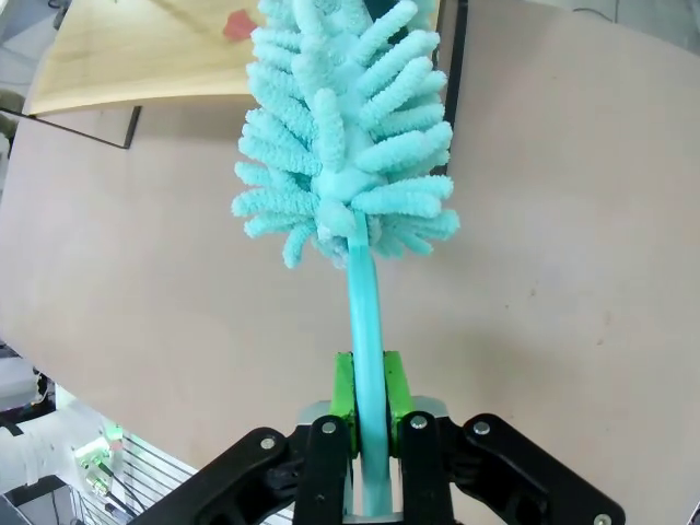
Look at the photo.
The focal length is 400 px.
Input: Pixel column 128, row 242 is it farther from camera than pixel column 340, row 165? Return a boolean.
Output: true
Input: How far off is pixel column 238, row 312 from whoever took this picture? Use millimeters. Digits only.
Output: 397
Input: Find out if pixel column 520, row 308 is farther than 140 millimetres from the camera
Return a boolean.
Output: true
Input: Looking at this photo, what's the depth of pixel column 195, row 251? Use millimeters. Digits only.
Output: 413
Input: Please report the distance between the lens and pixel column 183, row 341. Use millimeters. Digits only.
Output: 417
